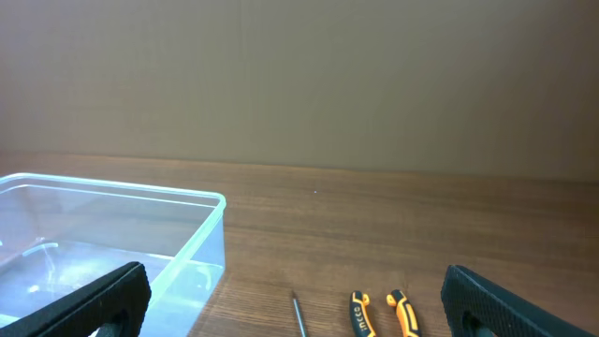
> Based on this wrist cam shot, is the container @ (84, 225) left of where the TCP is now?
Yes.
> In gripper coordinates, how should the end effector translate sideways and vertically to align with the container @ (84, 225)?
Left: 0.282 m, then down: 0.163 m.
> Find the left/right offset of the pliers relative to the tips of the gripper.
Right: 0.100 m.
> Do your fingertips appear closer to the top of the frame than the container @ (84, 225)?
No.
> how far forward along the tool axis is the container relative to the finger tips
Approximately 0.256 m.
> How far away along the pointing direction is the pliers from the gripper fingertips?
Approximately 0.148 m.
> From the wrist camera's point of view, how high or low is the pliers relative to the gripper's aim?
Down: 0.177 m.
